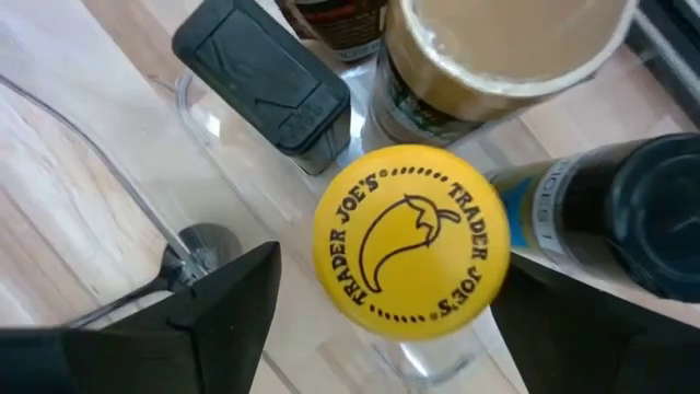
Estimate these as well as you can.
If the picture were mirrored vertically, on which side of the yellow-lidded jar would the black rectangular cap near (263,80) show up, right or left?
left

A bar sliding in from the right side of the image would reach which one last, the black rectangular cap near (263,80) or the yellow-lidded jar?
the black rectangular cap

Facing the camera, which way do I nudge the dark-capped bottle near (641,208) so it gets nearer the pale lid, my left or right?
right

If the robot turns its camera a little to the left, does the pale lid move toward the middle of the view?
no

